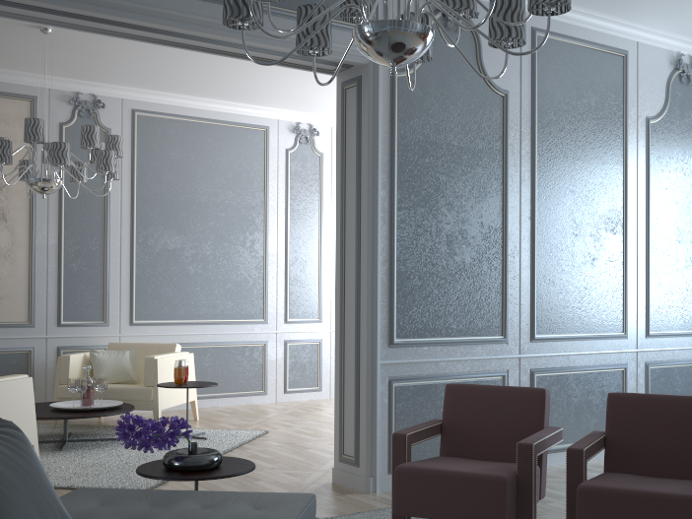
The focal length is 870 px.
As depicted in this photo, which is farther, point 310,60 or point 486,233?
point 486,233

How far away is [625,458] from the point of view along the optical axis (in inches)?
129

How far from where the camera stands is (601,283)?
5353mm

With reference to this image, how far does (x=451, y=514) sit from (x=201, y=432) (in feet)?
11.2

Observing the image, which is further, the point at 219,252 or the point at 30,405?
the point at 219,252

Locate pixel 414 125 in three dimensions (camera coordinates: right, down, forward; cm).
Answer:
(36, -71, 462)

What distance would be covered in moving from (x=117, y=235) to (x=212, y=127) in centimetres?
131

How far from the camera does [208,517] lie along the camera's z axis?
8.21 feet

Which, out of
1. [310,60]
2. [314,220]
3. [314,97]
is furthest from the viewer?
[314,220]

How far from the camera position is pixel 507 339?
490 centimetres

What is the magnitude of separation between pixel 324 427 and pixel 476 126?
2.83m

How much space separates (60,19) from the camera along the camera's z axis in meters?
3.87

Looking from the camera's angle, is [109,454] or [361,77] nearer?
[361,77]

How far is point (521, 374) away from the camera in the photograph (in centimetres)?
498

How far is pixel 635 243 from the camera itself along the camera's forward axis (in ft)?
18.1

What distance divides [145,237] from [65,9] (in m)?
4.00

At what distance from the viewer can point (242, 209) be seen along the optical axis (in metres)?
8.09

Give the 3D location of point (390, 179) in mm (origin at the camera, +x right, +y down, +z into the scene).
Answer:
(233, -412, 4522)

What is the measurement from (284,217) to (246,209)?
39 cm

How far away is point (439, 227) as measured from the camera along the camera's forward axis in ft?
15.4

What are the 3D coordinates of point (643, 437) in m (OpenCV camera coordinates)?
(1.14, 0.68, 3.28)

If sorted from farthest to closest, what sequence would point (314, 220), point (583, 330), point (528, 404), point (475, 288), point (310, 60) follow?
point (314, 220), point (583, 330), point (475, 288), point (310, 60), point (528, 404)

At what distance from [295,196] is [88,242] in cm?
199
